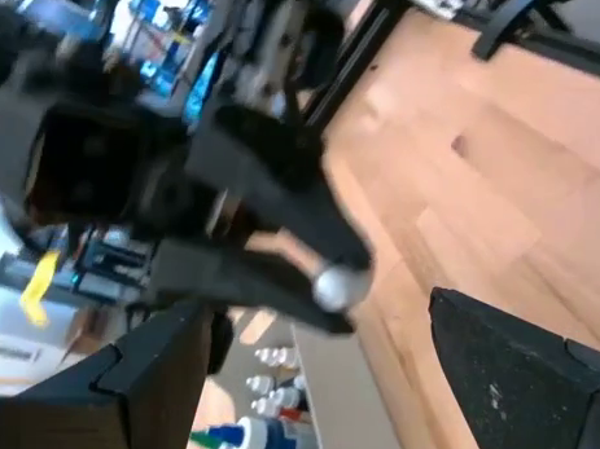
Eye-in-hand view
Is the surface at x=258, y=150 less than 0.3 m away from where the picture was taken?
yes
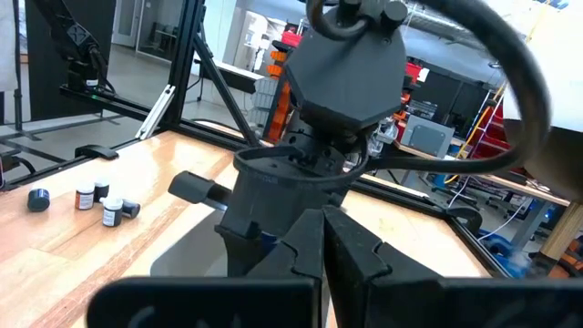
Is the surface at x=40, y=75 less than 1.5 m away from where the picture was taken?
no
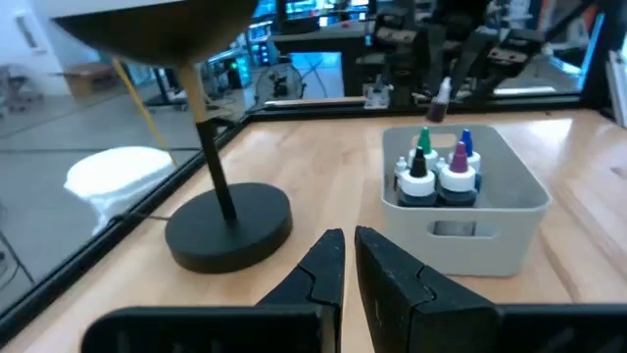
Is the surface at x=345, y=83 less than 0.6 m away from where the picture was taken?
no
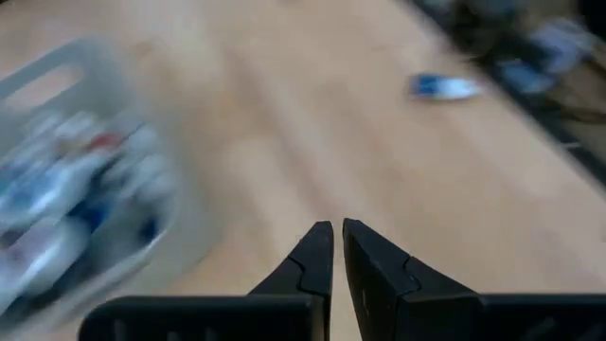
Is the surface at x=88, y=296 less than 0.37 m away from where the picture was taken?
yes
